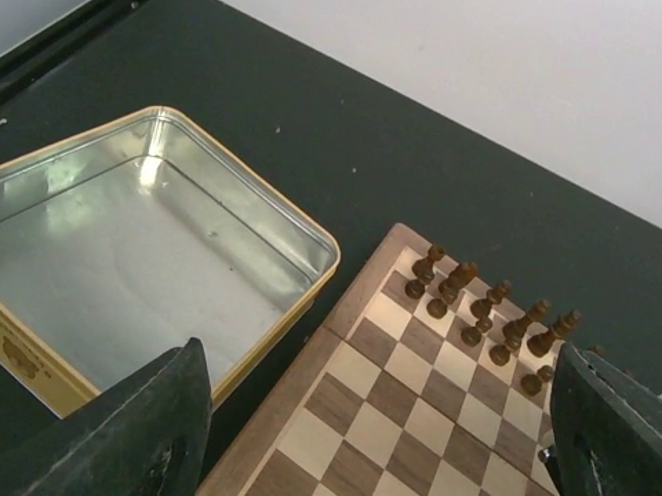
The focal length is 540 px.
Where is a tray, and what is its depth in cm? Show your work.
Position in the image: (124, 240)
Opposite edges: (18, 376), (213, 139)
Size in the image = √((213 − 18)² + (376 − 139)²) = 307 px
Actual size ≈ 19.5 cm
Distance = focal length × actual size ÷ size in the image = 540 × 19.5 ÷ 307 = 34.3 cm
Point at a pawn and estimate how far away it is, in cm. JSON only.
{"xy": [495, 295], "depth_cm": 43.0}
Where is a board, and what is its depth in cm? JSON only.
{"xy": [395, 419], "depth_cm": 34.8}
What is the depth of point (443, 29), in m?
0.671
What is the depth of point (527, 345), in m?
0.449
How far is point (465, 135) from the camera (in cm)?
69.7
